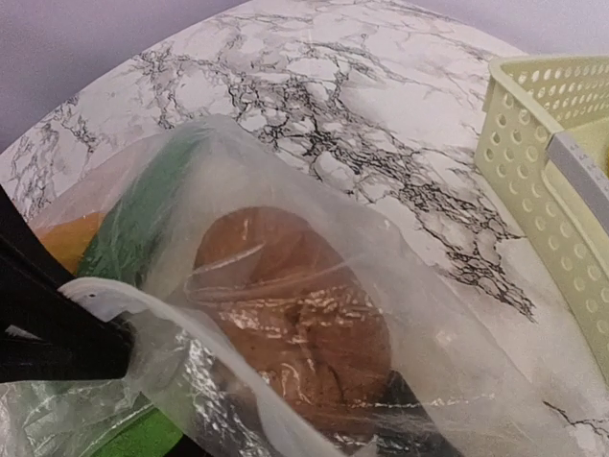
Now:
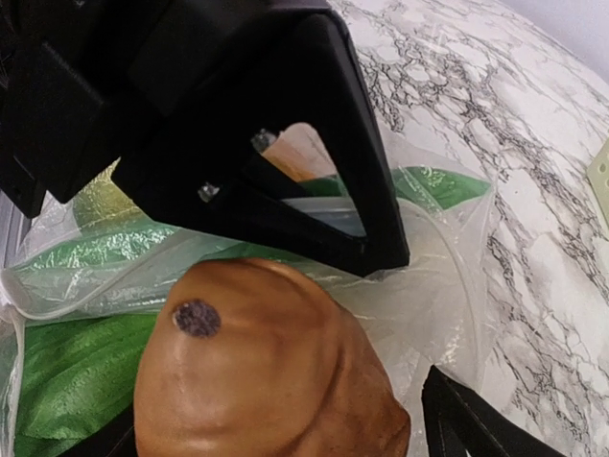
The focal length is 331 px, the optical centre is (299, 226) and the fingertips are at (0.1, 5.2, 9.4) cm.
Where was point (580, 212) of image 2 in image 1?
[474, 218]
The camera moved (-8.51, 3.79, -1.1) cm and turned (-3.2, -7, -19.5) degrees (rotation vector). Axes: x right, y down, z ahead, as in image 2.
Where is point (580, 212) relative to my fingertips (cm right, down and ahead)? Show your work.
Same point in image 1: (474, 218)
Lens distortion: too large to triangulate
Estimated depth ≈ 19.3 cm
Right of the camera ≈ 22.0 cm
Down from the camera ≈ -1.0 cm
Offset = (right, down, depth) - fingertips = (22.0, -1.0, 19.3) - (0.1, 5.2, 9.4) = (21.9, -6.2, 9.9) cm
If I closed now, would that point be between the fingertips? no
